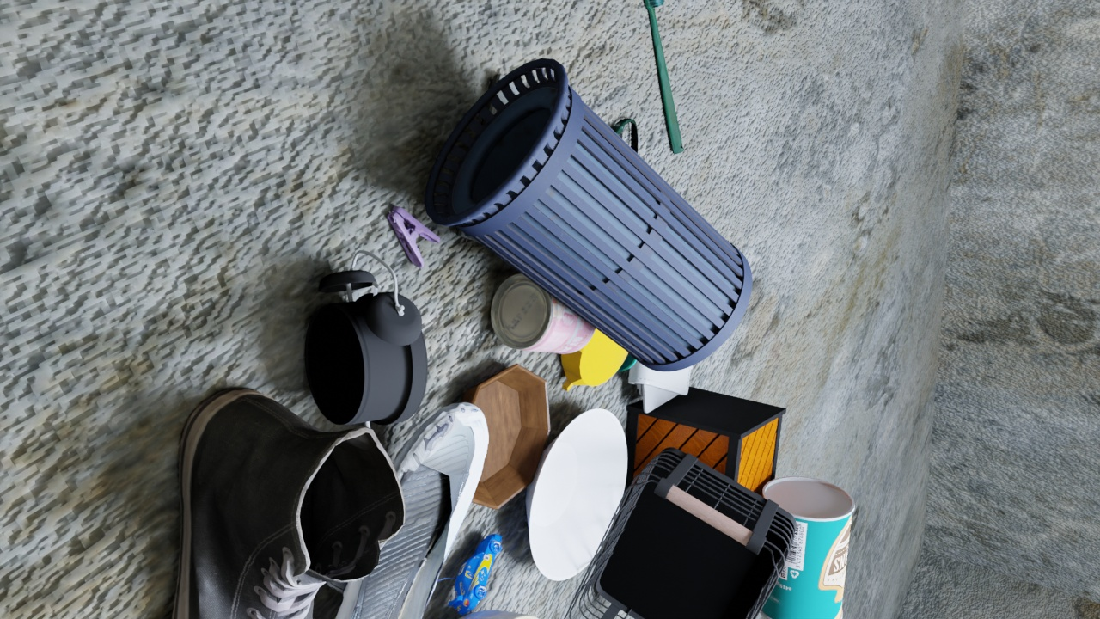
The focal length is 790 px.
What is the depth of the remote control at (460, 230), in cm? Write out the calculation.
Edge pixels: (491, 76), (470, 241)
Physical size across the view ≈ 13.6 cm
Apparent size = √((491 - 470)² + (241 - 76)²) = 166 px
Depth = focal length × physical size / apparent size = 790 × 13.6 / 166 = 64.7 cm
